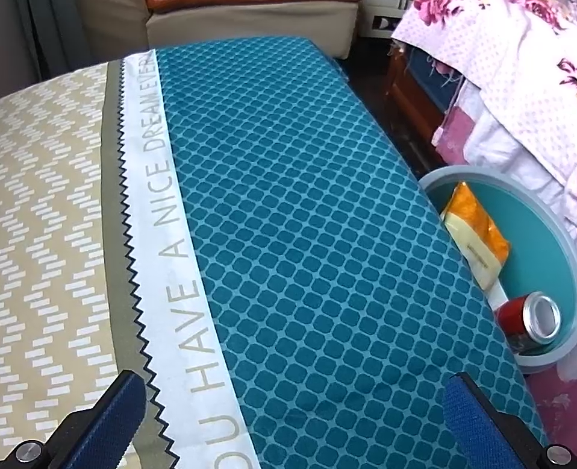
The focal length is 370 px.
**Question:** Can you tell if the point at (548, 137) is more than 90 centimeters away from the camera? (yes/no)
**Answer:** No

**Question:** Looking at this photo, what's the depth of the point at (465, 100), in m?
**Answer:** 0.605 meters or so.

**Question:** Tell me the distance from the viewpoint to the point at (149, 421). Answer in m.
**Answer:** The camera is 0.169 meters from the point at (149, 421).

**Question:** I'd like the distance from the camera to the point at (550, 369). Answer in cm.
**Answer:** Roughly 40.7 centimeters.

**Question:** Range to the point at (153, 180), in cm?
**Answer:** That's 27.0 centimeters.

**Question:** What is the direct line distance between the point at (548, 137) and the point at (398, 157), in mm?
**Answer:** About 321 millimeters.

